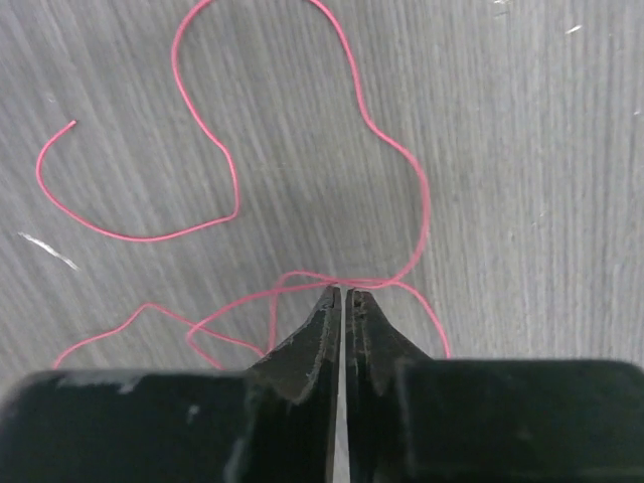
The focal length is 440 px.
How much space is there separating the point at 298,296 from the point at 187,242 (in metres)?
0.05

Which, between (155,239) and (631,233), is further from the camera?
(155,239)

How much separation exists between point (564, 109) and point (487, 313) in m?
0.08

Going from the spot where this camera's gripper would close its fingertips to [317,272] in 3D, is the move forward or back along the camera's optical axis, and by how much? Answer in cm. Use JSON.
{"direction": "forward", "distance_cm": 1.9}

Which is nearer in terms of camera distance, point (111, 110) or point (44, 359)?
point (111, 110)

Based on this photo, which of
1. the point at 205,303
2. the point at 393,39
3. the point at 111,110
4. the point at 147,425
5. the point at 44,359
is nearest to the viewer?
the point at 147,425

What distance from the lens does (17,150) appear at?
0.17 meters

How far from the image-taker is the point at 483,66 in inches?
5.04

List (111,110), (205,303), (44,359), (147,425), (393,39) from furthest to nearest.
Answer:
(44,359) > (205,303) > (111,110) > (393,39) > (147,425)

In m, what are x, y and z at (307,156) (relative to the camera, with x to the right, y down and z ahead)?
(-0.005, -0.029, 0.149)

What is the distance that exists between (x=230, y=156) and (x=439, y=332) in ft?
0.34

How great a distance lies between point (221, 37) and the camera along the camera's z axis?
0.451 feet

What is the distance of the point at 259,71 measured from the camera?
14.0cm

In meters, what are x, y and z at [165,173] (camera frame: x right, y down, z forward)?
(-0.056, -0.024, 0.160)

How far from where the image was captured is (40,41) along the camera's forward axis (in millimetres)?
147

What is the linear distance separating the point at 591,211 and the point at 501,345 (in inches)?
2.46

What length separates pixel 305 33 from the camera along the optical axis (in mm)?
133

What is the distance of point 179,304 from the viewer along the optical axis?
0.607 ft

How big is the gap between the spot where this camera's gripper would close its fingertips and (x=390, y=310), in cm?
2.9

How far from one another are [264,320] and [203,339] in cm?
3.0

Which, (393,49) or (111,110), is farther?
(111,110)

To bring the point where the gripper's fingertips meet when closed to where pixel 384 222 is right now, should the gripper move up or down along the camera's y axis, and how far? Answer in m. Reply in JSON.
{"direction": "up", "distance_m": 0.025}

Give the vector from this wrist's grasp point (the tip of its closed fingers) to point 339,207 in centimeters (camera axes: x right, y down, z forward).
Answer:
(-0.3, -3.1, 0.6)

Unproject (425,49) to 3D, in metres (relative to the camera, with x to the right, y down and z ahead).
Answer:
(0.031, -0.058, 0.129)

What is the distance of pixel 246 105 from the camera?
0.14m

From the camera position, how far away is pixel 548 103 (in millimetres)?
129

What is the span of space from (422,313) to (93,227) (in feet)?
0.43
